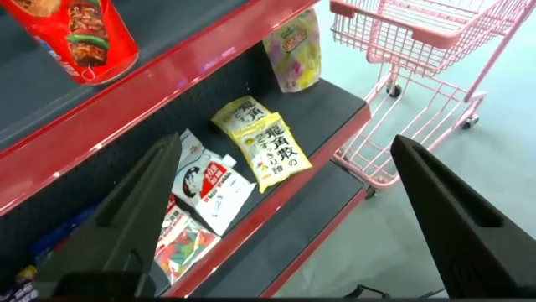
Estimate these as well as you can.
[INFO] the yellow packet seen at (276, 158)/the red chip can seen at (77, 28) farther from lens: the yellow packet
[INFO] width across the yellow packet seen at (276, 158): 12.7cm
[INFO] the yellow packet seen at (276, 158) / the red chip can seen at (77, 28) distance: 48.3cm
